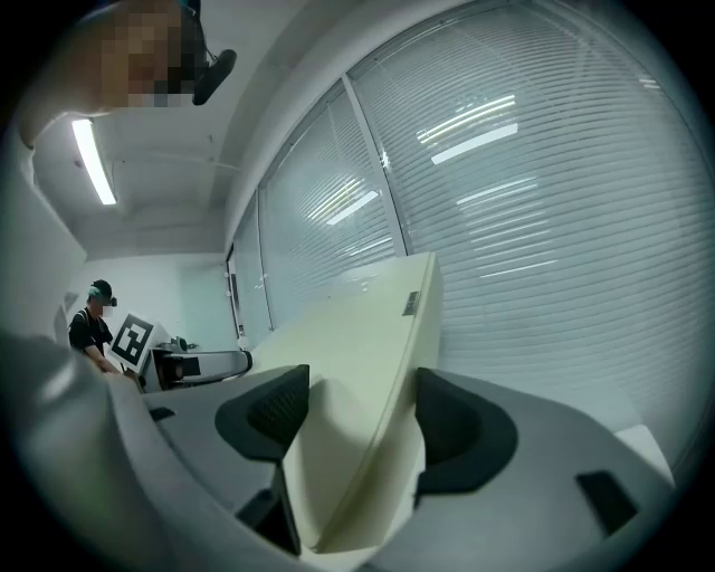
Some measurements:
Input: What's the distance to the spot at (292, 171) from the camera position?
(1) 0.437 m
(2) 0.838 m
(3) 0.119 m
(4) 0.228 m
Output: 2
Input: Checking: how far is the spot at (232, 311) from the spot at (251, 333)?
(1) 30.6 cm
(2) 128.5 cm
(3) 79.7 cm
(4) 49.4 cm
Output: 2
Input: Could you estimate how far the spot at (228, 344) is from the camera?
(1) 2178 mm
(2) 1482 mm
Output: 1
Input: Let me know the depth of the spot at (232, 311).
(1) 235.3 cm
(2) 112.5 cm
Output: 1
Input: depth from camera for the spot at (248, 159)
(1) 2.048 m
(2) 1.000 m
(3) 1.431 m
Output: 3
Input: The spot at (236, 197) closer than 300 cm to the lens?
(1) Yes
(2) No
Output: 1
